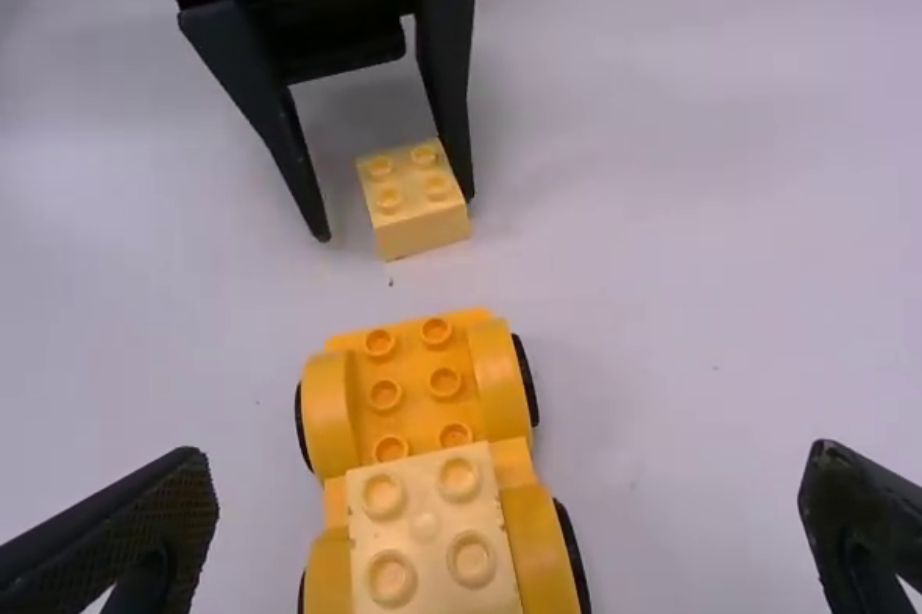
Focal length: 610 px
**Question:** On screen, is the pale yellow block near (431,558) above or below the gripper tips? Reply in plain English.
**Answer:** In the frame, the pale yellow block near (431,558) is below the gripper tips.

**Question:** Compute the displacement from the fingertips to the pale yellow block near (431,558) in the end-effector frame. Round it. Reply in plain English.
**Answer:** Head 1 cm left, 3 cm down and 1 cm forward.

